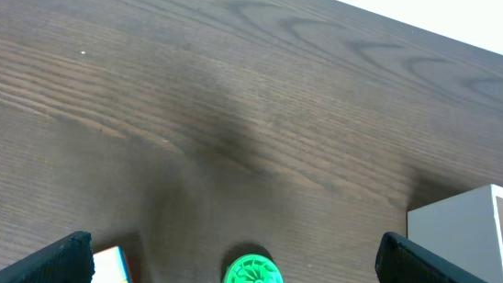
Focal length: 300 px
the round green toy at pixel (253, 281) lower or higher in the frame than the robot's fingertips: lower
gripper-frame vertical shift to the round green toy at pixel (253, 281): 0.143m down
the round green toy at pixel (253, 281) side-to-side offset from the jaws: 0.020m to the right
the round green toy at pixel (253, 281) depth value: 0.251m
